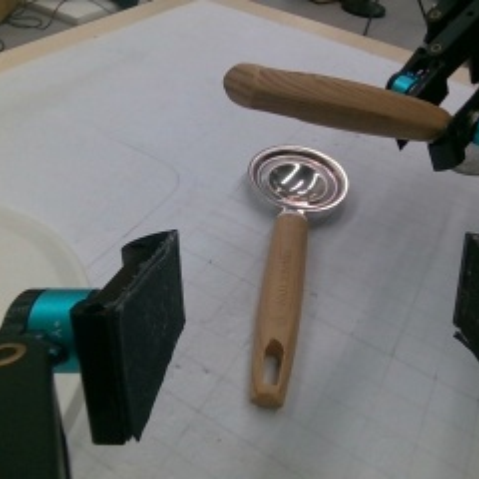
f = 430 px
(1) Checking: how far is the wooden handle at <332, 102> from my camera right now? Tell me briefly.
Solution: Roughly 14.6 centimeters.
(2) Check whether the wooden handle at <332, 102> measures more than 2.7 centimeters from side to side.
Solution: No.
